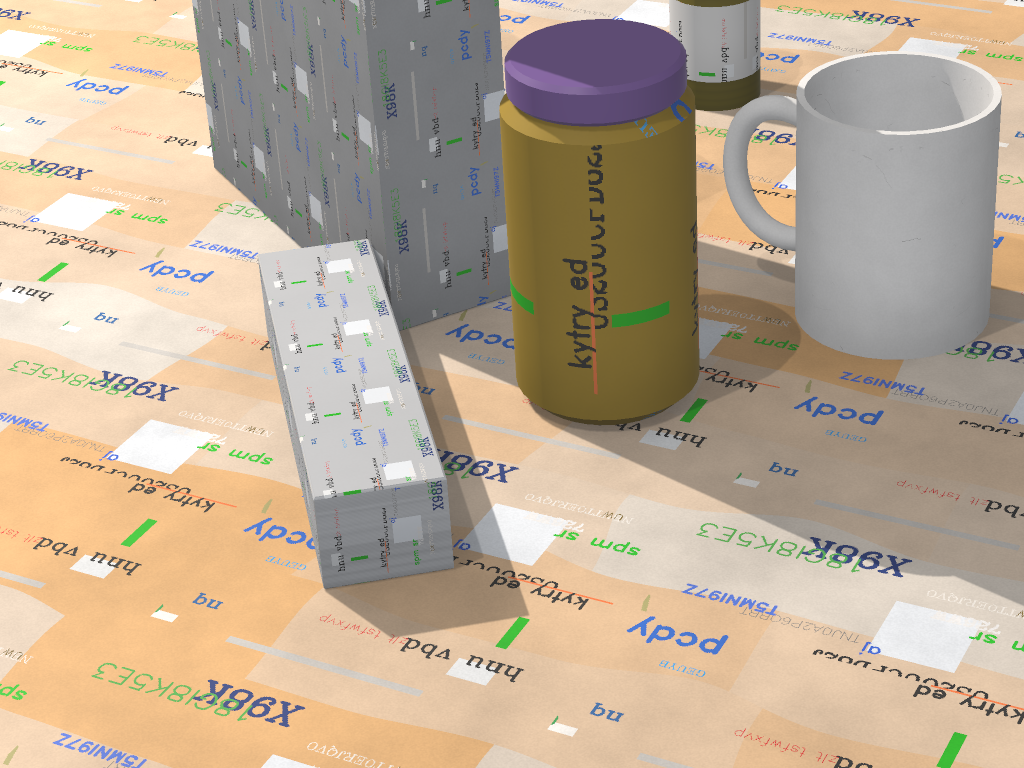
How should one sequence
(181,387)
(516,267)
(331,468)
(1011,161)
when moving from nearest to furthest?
(331,468) < (516,267) < (181,387) < (1011,161)

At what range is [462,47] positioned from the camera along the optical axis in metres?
0.92

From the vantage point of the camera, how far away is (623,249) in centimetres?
84.9

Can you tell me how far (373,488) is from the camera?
0.80m

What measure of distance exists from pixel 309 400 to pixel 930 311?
0.810 ft

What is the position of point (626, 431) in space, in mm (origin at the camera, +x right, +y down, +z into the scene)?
(43, 18, 889)

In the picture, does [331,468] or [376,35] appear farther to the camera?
[376,35]

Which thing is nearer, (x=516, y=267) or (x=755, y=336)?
(x=516, y=267)

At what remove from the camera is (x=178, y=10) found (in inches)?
50.40

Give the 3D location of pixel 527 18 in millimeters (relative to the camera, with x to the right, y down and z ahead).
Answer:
(8, -193, 1243)

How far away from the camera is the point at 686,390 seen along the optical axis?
897mm

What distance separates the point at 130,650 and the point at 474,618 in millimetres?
116

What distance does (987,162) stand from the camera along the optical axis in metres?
0.90

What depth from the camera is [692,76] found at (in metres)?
1.12

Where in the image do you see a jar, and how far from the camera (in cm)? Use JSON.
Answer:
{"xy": [601, 219], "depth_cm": 84.2}

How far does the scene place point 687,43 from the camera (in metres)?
1.12

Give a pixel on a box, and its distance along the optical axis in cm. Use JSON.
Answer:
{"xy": [354, 417], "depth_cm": 83.6}

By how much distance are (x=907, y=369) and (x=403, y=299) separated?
205 millimetres

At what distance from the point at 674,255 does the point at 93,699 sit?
0.26 m
